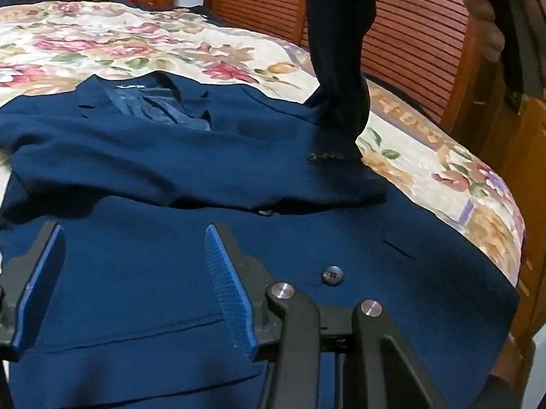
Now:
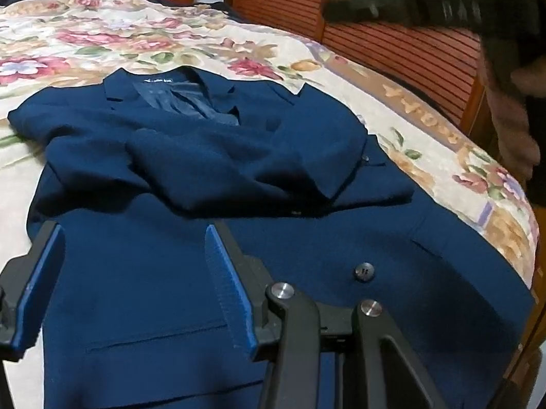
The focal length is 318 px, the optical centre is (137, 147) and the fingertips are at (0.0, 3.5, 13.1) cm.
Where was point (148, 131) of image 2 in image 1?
[117, 137]
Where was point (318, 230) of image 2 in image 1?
[289, 232]
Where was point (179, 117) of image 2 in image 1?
[149, 122]
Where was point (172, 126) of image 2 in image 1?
[142, 132]
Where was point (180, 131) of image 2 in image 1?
[151, 137]
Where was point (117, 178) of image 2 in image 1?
[79, 183]
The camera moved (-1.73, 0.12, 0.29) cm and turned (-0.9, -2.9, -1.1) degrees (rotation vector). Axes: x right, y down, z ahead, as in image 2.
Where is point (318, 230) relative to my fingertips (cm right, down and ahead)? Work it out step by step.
Match in image 1: (289, 232)
Lens distortion: too large to triangulate
Depth ≈ 24.3 cm
Right of the camera ≈ 16.1 cm
Down from the camera ≈ 7.4 cm
From the fingertips = (right, down, depth) - fingertips = (16.1, 7.4, 24.3) - (0.0, 3.5, 13.1) = (16.1, 3.9, 11.2) cm
Between the fingers? no
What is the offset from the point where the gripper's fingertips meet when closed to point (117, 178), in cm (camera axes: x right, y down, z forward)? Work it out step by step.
Match in image 1: (79, 183)
Lens distortion: small
Corrected for the turn = (79, 183) rotated by (0.9, 2.9, 1.1) degrees = (95, 177)
Shift in x = 95 - 117 = -22 px
Pixels from centre = 95 - 137 = -42 px
Depth = (focal length × move right - pixels from centre × move ahead) / shift = (318 × (-1.73) - (-42) × 0.29) / (-22) = (-550.14 - (-12.18)) / (-22) = -537.96 / (-22) = 24.5 cm
Right of the camera = (x - centre x) × depth / focal length = (117 - 137) × 24.5 / 318 = -1.5 cm
Down from the camera = (y - centre y) × depth / focal length = (178 - 147) × 24.5 / 318 = 2.4 cm
From the fingertips = (right, down, depth) - fingertips = (-1.5, 2.4, 24.5) - (0.0, 3.5, 13.1) = (-1.5, -1.1, 11.4) cm
Between the fingers? no
